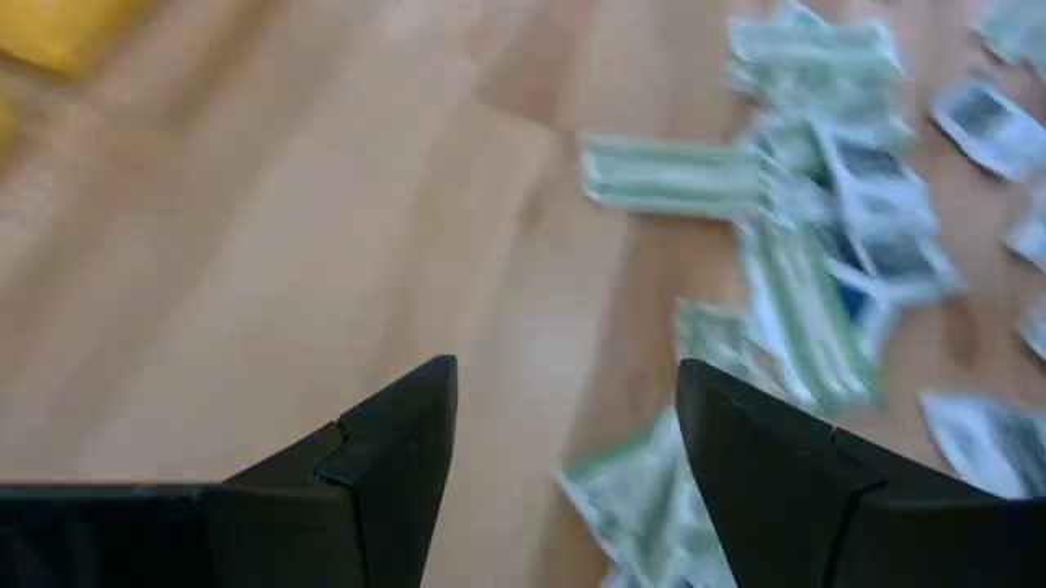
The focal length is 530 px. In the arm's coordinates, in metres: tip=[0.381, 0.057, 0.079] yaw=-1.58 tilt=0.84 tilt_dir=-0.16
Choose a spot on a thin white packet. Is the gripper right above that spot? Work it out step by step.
Thin white packet: pixel (1001, 138)
Going straight down, the gripper lands at: (518, 460)
Error right in the picture ≈ 0.249 m
Error up in the picture ≈ 0.167 m
Picture right, in the arm's axes = (cos(yaw), sin(yaw)) = (cos(-1.58), sin(-1.58)) = (-0.009, -1.000)
Picture up, in the arm's axes = (-sin(yaw), cos(yaw)) = (1.000, -0.009)
Move = error right × picture right + error up × picture up = 0.249 × (-0.009, -1.000) + 0.167 × (1.000, -0.009) = (0.165, -0.251) m
Goal = tip + move = (0.381, 0.057) + (0.165, -0.251) = (0.546, -0.194) m
Length of the move = √(0.165² + (-0.251)²) = 0.300 m
Lined up (within 0.02 m)? 0.300 ≥ 0.02, so no
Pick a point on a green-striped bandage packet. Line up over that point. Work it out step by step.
Green-striped bandage packet: pixel (644, 177)
Going straight down, the gripper lands at: (518, 460)
Error right in the picture ≈ 0.052 m
Error up in the picture ≈ 0.118 m
Picture right, in the arm's axes = (cos(yaw), sin(yaw)) = (cos(-1.58), sin(-1.58)) = (-0.009, -1.000)
Picture up, in the arm's axes = (-sin(yaw), cos(yaw)) = (1.000, -0.009)
Move = error right × picture right + error up × picture up = 0.052 × (-0.009, -1.000) + 0.118 × (1.000, -0.009) = (0.118, -0.053) m
Goal = tip + move = (0.381, 0.057) + (0.118, -0.053) = (0.499, 0.004) m
Length of the move = √(0.118² + (-0.053)²) = 0.129 m
Lined up before moving (within 0.02 m)? 0.129 ≥ 0.02, so no
